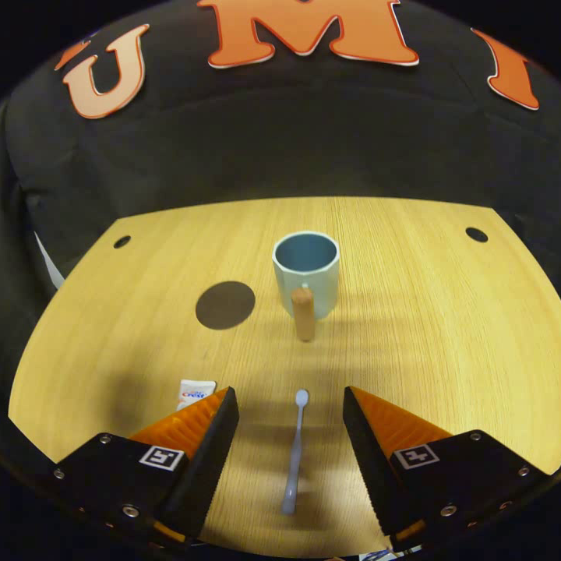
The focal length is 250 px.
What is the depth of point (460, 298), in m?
0.301
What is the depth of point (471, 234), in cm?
40.1
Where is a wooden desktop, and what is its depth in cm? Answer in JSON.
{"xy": [448, 334], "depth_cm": 26.4}
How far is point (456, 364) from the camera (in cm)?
23.4
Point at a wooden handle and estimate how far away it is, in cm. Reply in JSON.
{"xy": [304, 314], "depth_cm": 24.9}
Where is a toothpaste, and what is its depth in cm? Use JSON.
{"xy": [195, 392], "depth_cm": 24.7}
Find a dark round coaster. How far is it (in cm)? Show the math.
Pixel: (225, 305)
Opposite edges: (195, 315), (254, 295)
Size in pixels = √((254 - 195)² + (315 - 295)²) = 62 px
Actual size ≈ 9.2 cm
Depth = focal length · actual size / size in pixels = 250 · 9.2 / 62 = 37.1 cm
